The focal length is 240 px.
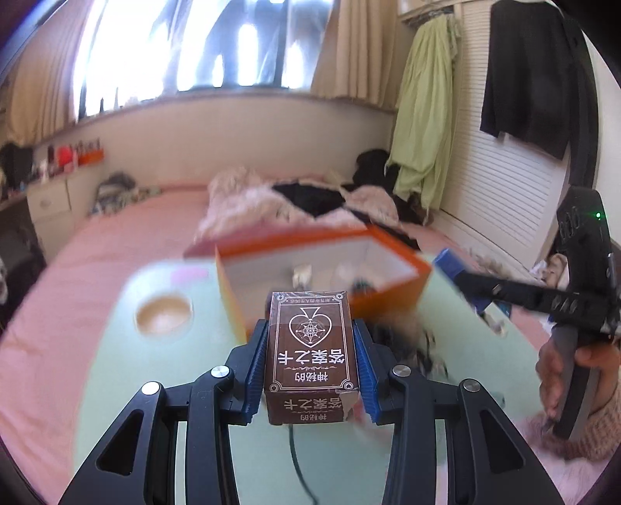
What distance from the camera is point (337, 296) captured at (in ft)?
0.389

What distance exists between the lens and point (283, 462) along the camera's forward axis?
13.4cm

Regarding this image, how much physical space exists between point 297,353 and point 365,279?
0.258 m

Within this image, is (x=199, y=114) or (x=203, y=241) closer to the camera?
(x=203, y=241)

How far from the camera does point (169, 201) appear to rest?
41.07 inches

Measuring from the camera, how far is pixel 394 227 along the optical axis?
862 mm

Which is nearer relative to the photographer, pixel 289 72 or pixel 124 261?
pixel 124 261

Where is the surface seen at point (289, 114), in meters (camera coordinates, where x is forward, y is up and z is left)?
(1.142, 0.830, 0.113)

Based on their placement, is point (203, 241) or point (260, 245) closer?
point (260, 245)

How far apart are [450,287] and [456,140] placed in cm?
91.5

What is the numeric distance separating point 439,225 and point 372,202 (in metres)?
0.383

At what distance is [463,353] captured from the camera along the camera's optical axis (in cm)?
23.7

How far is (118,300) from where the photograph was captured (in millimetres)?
243

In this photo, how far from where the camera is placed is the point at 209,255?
0.412m

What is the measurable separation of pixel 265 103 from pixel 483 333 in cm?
135.4

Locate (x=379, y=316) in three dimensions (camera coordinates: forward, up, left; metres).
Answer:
(0.248, -0.057, -0.075)

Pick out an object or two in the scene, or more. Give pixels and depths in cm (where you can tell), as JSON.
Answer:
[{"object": "pink bed", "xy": [97, 241]}, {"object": "brown card box", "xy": [311, 354], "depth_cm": 9.4}, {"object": "green table", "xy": [134, 386], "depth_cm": 15.9}, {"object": "open orange box", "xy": [388, 295], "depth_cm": 23.7}]

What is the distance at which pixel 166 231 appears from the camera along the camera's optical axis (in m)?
0.792
